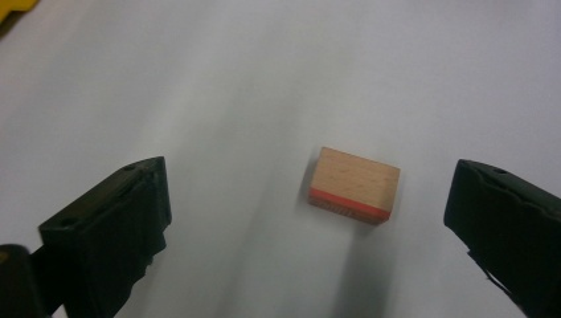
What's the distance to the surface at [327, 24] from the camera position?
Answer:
Looks like 17.1 cm.
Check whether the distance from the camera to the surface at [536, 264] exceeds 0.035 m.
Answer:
yes
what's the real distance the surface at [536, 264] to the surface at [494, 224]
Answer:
I'd say 1.1 cm.
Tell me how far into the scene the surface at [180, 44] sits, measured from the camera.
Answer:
About 17.3 cm from the camera.
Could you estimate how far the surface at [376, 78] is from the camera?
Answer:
The surface at [376, 78] sits about 15.6 cm away.
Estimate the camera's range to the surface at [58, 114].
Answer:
Roughly 16.2 cm.
